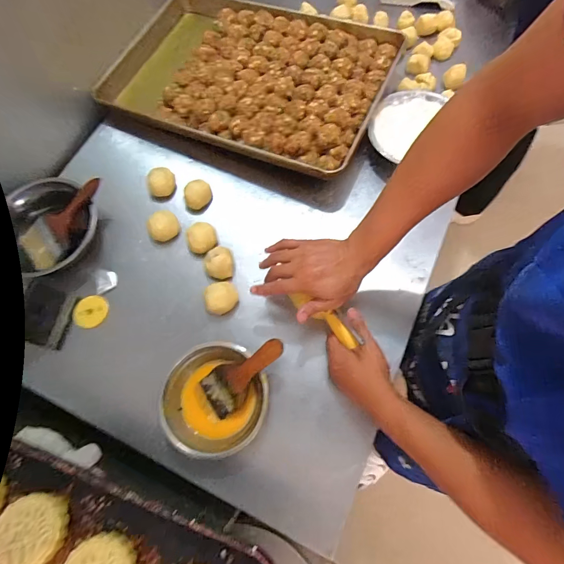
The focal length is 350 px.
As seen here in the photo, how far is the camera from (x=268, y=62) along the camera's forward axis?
742 millimetres

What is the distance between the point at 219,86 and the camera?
727 millimetres

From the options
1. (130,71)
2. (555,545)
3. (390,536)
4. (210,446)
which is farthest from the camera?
(390,536)

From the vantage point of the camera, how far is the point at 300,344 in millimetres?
600

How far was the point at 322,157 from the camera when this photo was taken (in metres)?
0.656

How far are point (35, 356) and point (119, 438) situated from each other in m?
0.202

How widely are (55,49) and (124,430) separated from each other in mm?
739

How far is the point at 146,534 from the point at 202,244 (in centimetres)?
43.4

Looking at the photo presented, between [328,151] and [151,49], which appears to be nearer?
[328,151]

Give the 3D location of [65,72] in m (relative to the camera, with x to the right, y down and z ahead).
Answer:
(-0.457, -0.442, 0.741)

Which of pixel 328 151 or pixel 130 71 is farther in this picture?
pixel 130 71

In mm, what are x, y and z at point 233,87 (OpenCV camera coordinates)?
(-100, -402, 724)

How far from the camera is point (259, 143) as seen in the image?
65.9 centimetres

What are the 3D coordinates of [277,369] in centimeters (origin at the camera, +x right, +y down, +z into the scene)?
(-0.8, 14.6, 58.7)

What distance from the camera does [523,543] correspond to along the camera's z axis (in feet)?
0.996

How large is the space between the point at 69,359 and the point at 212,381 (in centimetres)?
26.1

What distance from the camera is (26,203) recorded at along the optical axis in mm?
661

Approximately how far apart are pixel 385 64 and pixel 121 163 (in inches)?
22.82

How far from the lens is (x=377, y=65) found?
732mm

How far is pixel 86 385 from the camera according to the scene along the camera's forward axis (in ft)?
1.959

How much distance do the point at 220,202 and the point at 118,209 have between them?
19.7cm

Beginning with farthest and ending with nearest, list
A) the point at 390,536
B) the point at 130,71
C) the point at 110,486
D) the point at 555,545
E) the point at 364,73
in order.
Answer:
the point at 390,536 > the point at 130,71 > the point at 364,73 > the point at 110,486 > the point at 555,545

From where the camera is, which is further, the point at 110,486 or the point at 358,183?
the point at 358,183
